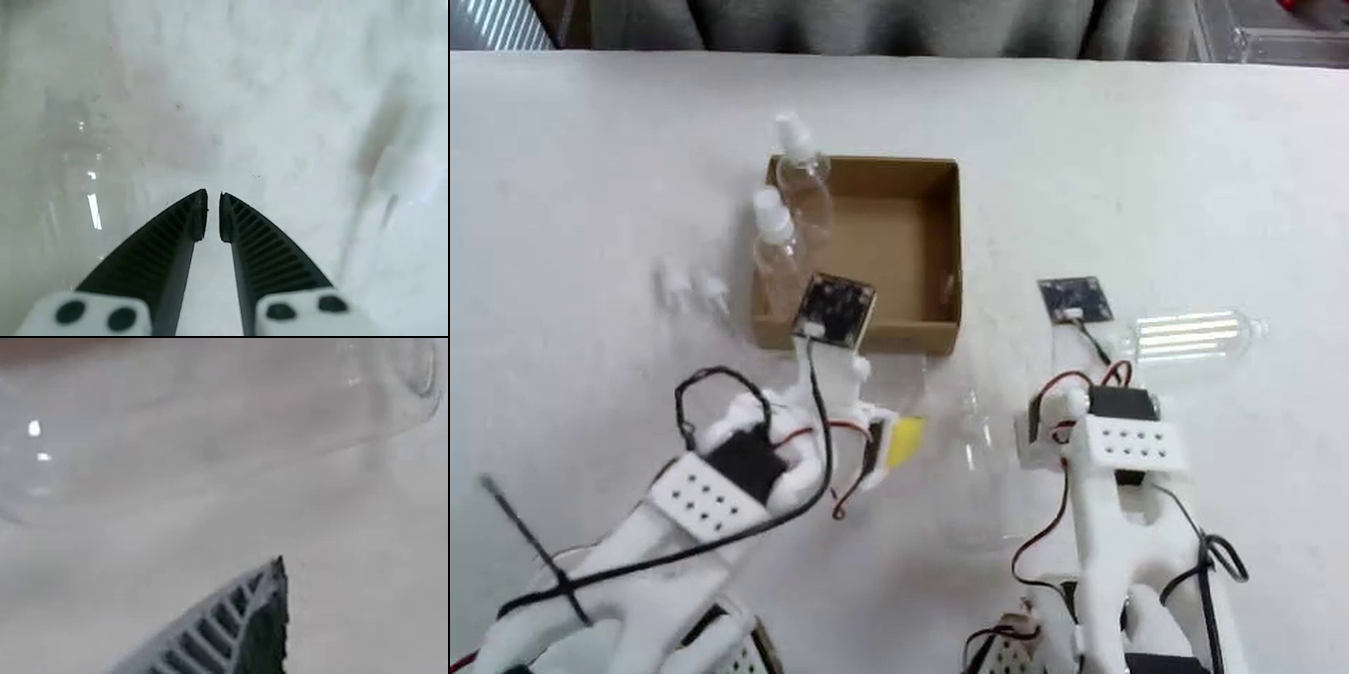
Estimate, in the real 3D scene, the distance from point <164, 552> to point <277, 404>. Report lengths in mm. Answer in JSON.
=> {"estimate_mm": 47}
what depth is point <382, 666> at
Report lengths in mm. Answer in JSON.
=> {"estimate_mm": 184}
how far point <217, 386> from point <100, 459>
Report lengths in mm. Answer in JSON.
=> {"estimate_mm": 34}
